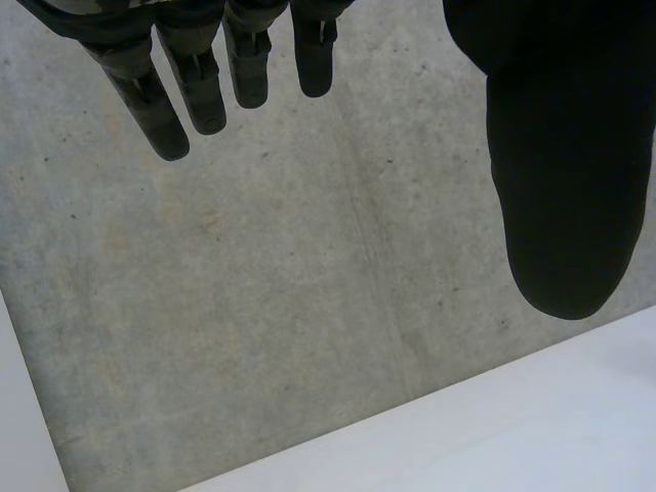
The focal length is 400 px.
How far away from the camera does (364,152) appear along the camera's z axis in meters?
0.699

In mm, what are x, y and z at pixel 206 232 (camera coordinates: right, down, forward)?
(-196, -28, 645)

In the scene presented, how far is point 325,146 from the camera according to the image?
2.246 ft

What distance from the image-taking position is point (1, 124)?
0.576m

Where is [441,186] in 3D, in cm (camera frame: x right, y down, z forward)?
(20.4, -11.5, 73.0)

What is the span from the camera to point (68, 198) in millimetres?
599

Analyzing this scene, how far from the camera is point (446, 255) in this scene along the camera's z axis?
2.410ft

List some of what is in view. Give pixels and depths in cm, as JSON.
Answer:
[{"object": "table", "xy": [492, 431], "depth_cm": 58.3}]

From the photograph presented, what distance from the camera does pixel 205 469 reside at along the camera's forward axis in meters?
0.654

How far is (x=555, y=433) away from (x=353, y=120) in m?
0.564

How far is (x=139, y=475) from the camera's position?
634mm

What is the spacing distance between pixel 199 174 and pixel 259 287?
20.6 cm

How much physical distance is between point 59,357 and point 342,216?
49.2 cm

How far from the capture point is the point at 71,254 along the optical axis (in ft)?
1.978

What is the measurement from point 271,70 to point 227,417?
0.579 meters
